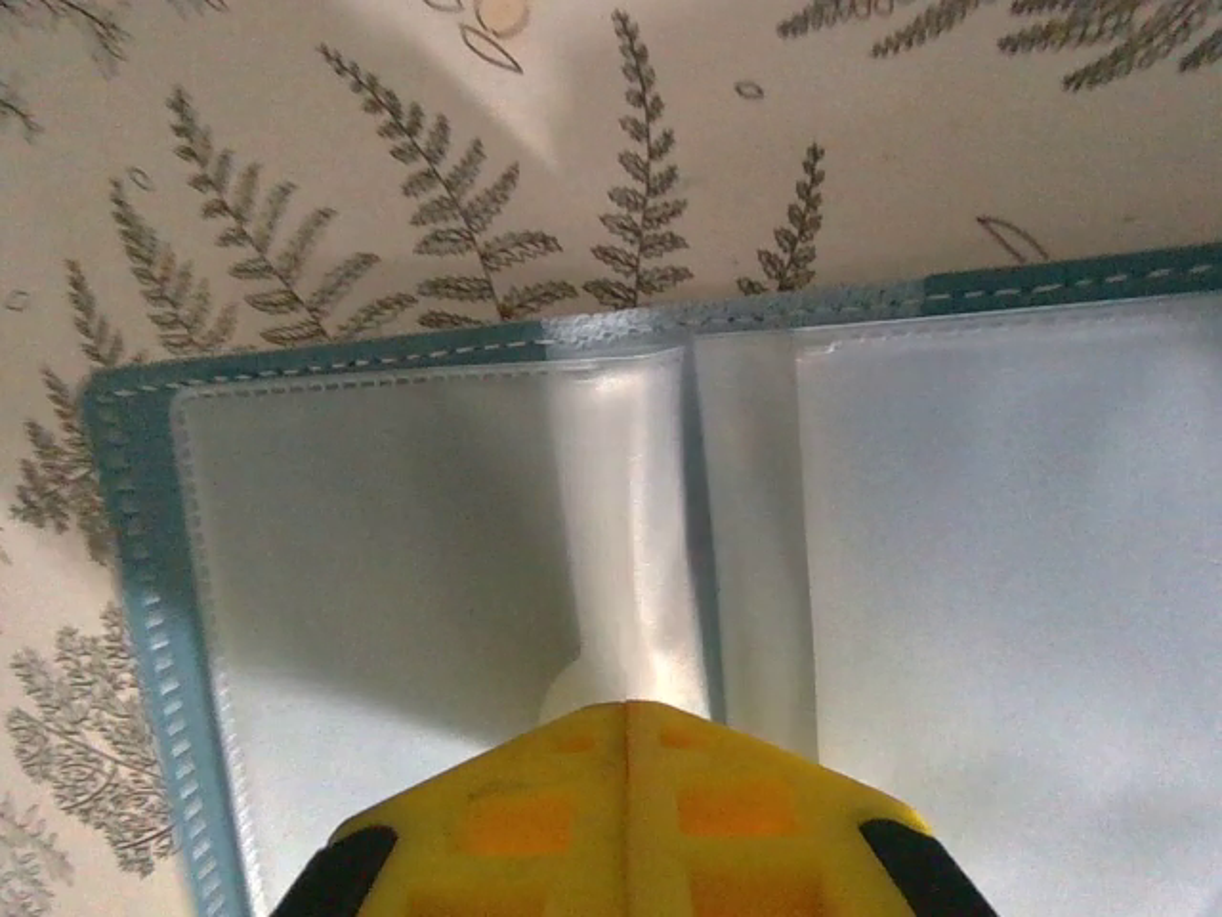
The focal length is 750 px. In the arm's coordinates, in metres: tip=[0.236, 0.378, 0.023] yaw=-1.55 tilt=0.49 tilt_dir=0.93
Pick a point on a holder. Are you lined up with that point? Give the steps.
Holder: pixel (382, 554)
Where the gripper would land: (648, 713)
Error right in the image ≈ -0.038 m
Error up in the image ≈ 0.021 m
Image right, in the arm's axes = (cos(yaw), sin(yaw)) = (cos(-1.55), sin(-1.55)) = (0.021, -1.000)
Image up, in the arm's axes = (-sin(yaw), cos(yaw)) = (1.000, 0.021)
Move = error right * image right + error up * image up = -0.038 * (0.021, -1.000) + 0.021 * (1.000, 0.021) = (0.020, 0.038) m
New position = tip + move = (0.236, 0.378) + (0.020, 0.038) = (0.256, 0.416) m
Distance to move = sqrt(0.020^2 + 0.038^2) = 0.043 m
Lined up (within 0.02 m)? 0.043 >= 0.02, so no
